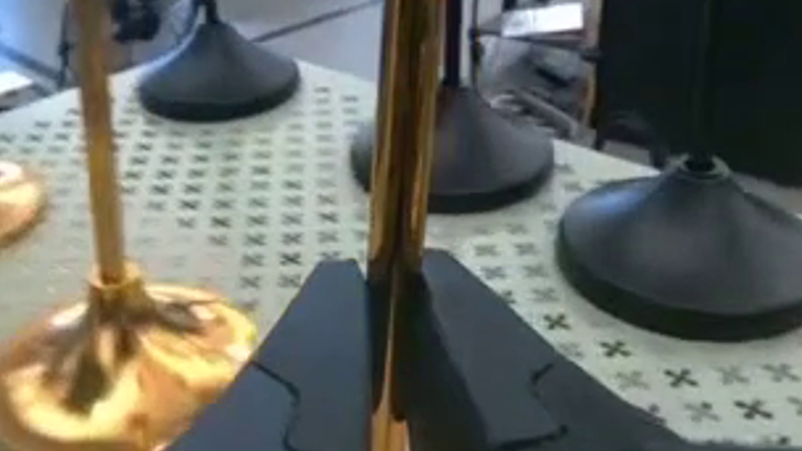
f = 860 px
(1) If I flick the black holder at pixel (x=222, y=77) sideways toward whichever left-or-right border of the image is closest, does it go right or left?
Solution: left
(2) Turning the image 90 degrees clockwise, in which half would the black holder at pixel (x=222, y=77) land, top or bottom?
Solution: top
